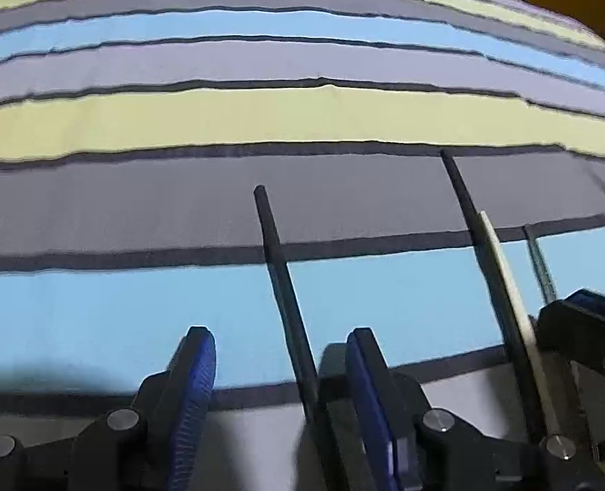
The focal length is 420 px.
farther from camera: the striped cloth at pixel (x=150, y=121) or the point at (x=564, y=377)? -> The striped cloth at pixel (x=150, y=121)
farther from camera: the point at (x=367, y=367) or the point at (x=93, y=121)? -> The point at (x=93, y=121)
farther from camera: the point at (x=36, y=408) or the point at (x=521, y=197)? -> The point at (x=521, y=197)
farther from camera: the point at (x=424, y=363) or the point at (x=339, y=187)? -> The point at (x=339, y=187)
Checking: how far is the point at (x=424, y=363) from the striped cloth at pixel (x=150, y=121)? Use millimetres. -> 153 millimeters
